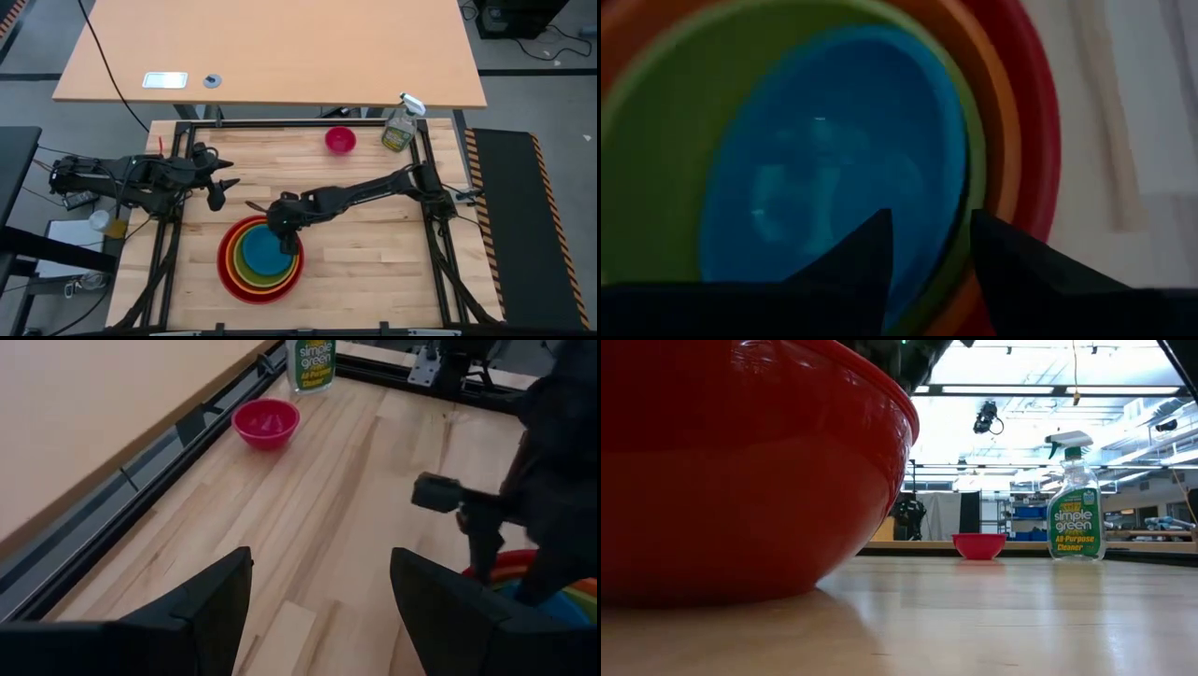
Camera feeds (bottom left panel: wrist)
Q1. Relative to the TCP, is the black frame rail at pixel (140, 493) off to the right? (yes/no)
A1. No.

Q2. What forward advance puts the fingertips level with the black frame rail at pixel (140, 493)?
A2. 352 millimetres.

